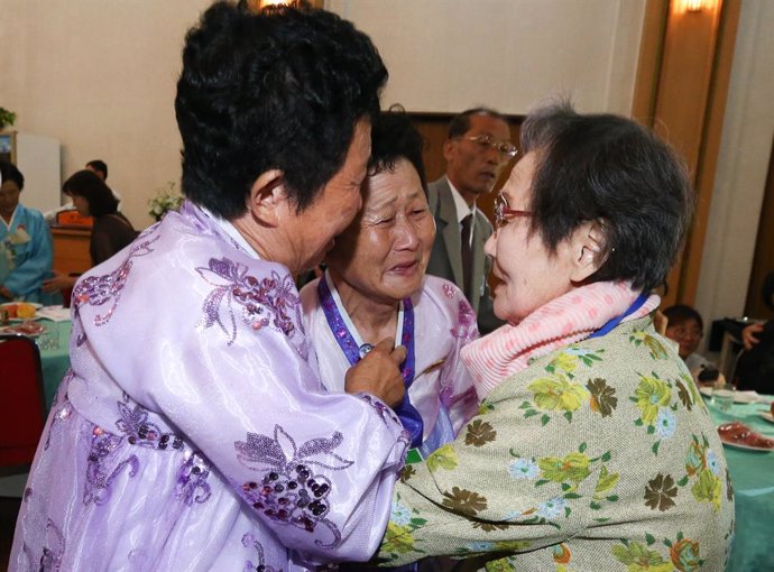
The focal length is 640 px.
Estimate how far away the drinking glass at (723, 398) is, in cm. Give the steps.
Endpoints: (723, 387), (723, 411)
Real span ≈ 11.8 cm
Span in the image = 411 - 387 = 24 px
Distance from the camera = focal length · real span / span in the image = 640 · 11.8 / 24 = 314.7 cm
